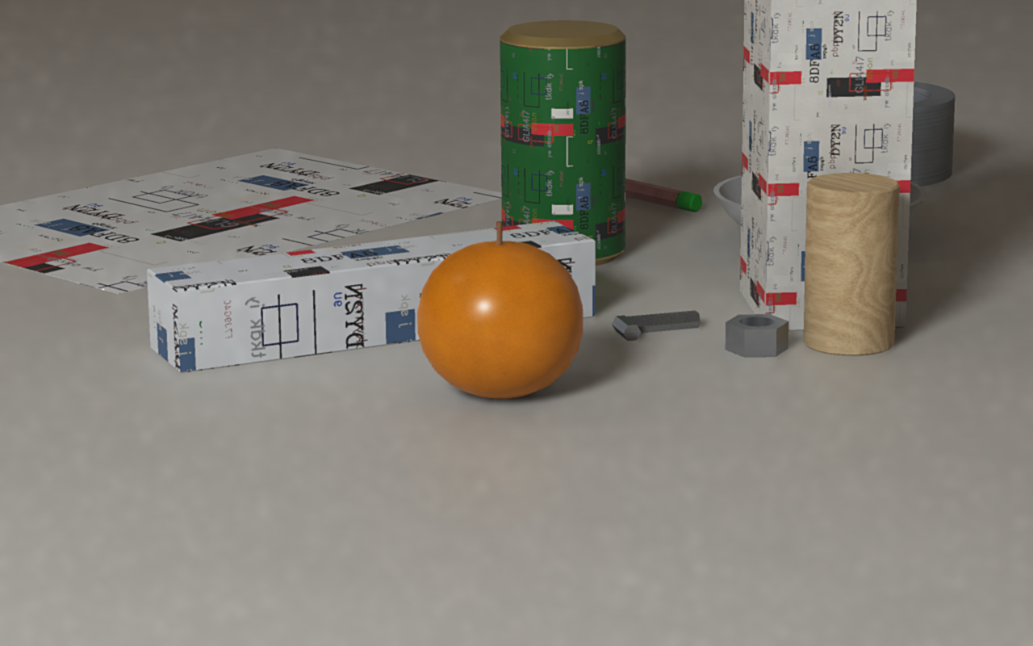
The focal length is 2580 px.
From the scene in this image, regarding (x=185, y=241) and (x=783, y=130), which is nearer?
(x=783, y=130)

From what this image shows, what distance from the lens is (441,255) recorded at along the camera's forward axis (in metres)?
1.225

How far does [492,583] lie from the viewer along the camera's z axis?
3.029ft

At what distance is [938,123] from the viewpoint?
1536 mm

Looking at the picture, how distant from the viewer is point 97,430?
1.097 meters

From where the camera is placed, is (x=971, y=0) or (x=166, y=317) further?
(x=971, y=0)

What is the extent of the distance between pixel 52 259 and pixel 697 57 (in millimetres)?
728

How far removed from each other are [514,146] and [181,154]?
1.200 ft

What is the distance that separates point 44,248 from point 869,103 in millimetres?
471

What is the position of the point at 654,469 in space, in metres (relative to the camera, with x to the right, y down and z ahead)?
(0.056, 0.059, 1.042)

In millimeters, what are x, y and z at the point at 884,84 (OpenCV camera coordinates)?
(172, -112, 1208)

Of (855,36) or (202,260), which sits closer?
(855,36)

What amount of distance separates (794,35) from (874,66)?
0.041 meters

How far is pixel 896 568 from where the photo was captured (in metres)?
0.934

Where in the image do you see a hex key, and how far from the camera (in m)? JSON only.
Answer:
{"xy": [654, 323], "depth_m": 1.235}

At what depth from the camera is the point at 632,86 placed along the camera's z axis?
6.105 ft

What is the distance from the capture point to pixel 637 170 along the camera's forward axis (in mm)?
1587

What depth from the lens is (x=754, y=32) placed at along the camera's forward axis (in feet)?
4.075
